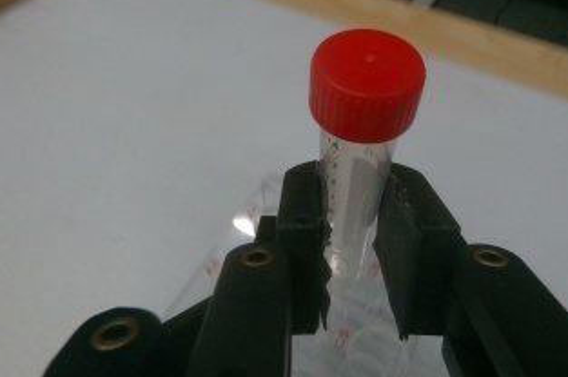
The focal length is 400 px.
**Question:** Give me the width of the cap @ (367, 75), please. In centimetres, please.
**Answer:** Looks like 1.8 centimetres.

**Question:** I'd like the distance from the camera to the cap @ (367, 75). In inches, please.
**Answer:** Close to 2.4 inches.

